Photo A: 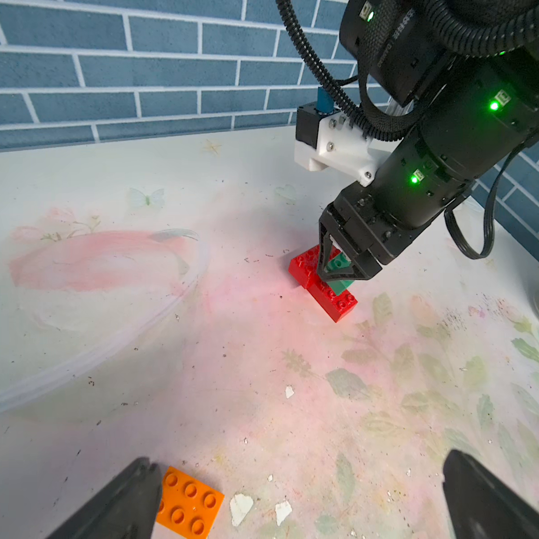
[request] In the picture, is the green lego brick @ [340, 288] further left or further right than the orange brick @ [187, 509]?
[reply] right
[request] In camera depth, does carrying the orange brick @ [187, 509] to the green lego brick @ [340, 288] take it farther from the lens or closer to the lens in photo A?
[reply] farther
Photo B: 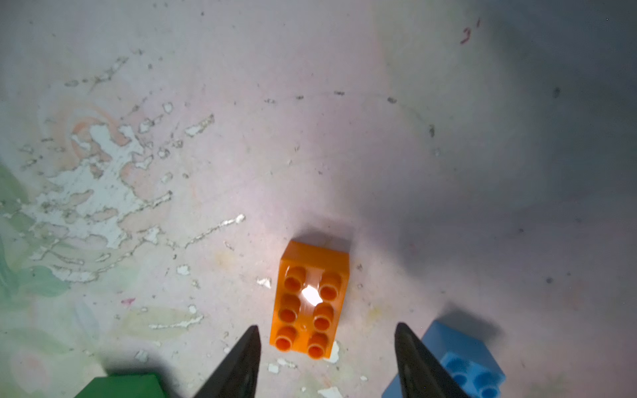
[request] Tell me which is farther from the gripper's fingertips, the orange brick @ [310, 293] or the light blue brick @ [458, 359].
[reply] the light blue brick
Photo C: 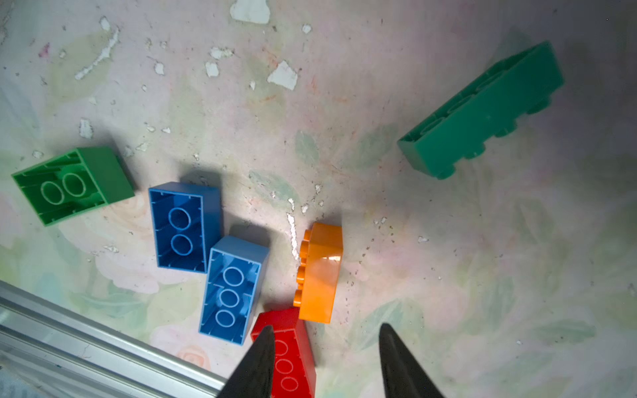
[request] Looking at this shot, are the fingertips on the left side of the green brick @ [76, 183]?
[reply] no
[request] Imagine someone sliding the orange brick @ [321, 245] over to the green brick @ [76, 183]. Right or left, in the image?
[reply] left
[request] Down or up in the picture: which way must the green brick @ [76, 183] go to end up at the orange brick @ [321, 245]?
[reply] down
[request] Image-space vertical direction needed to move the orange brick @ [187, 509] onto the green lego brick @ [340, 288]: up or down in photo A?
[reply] up
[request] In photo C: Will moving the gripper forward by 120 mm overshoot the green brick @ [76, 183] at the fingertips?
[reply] yes
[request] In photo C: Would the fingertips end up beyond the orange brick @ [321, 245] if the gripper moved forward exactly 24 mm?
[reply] no
